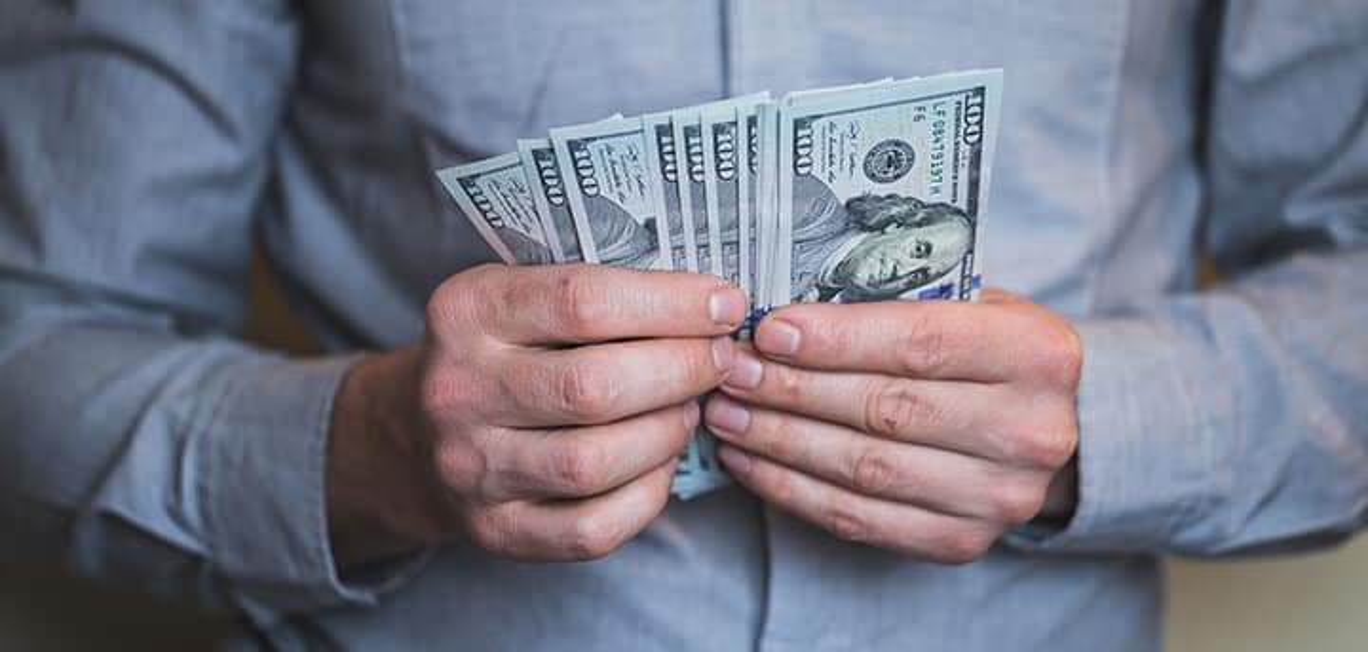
the fan of banknotes at (760, 200) physical width (centimeters):
16
true width of the hundred dollar bill at (884, 189) (centimeters):
8
